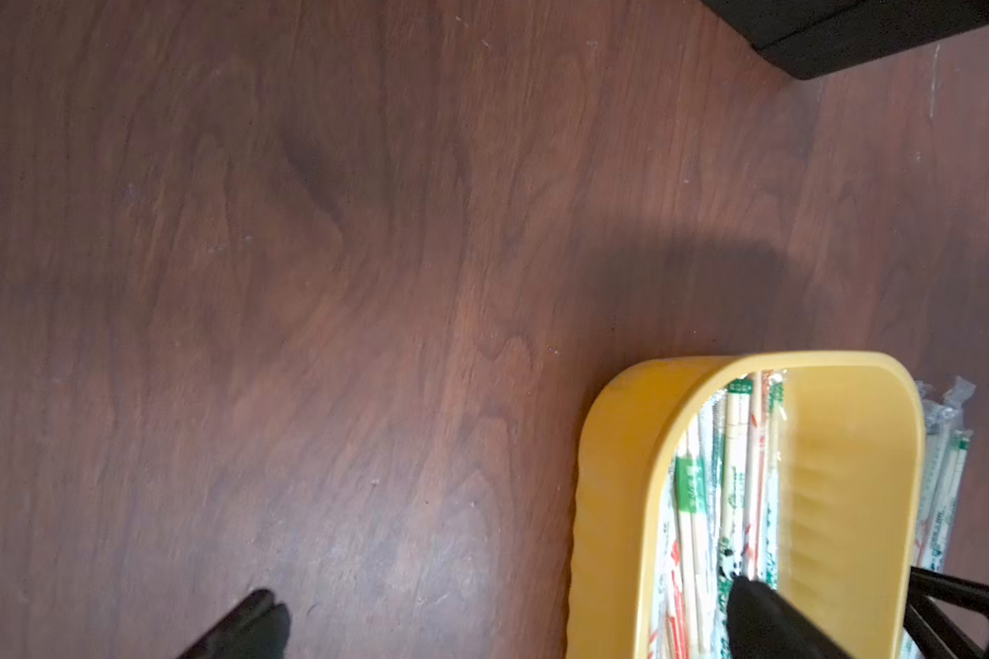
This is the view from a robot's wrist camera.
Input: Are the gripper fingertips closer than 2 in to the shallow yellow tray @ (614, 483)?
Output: no
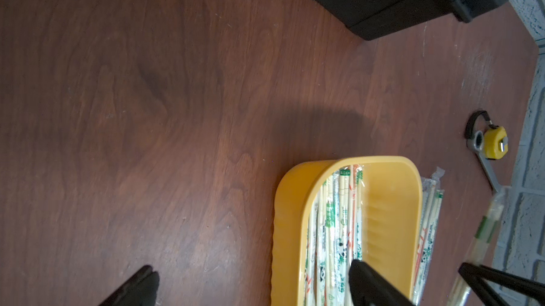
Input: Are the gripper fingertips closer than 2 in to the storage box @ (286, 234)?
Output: no
